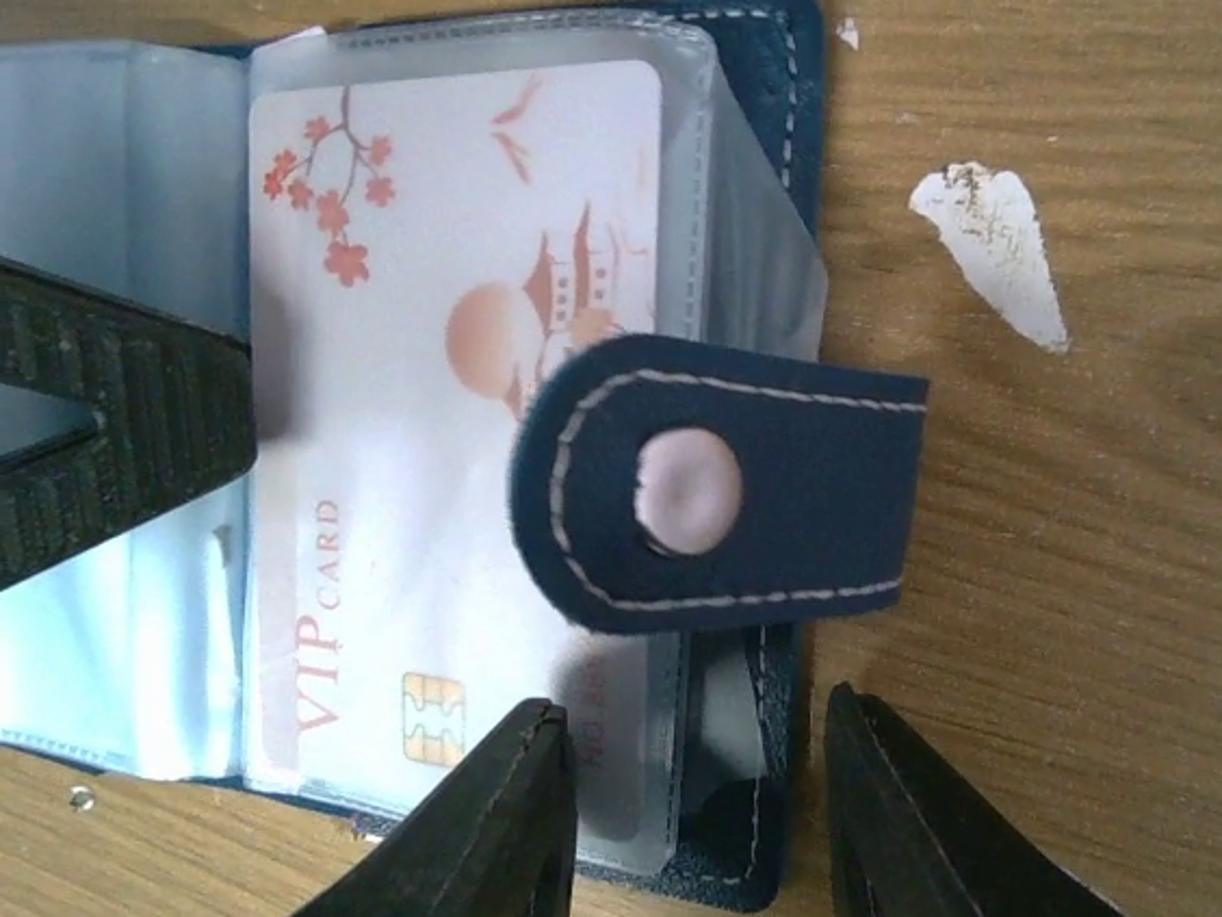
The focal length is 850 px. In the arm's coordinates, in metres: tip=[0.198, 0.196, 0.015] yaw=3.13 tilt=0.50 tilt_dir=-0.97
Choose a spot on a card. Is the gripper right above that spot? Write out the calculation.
Card: pixel (456, 228)
Spot straight below the gripper: (701, 745)
Gap right in the image ~ -0.028 m
Gap up in the image ~ 0.059 m
Image right, in the arm's axes = (cos(yaw), sin(yaw)) = (cos(3.13), sin(3.13)) = (-1.000, 0.012)
Image up, in the arm's axes = (-sin(yaw), cos(yaw)) = (-0.012, -1.000)
Move = gap right * image right + gap up * image up = -0.028 * (-1.000, 0.012) + 0.059 * (-0.012, -1.000) = (0.027, -0.059) m
Target = tip + move = (0.198, 0.196) + (0.027, -0.059) = (0.225, 0.137) m
Distance to move = sqrt(0.027**2 + (-0.059)**2) = 0.065 m
Lined up (within 0.02 m)? 0.065 >= 0.02, so no
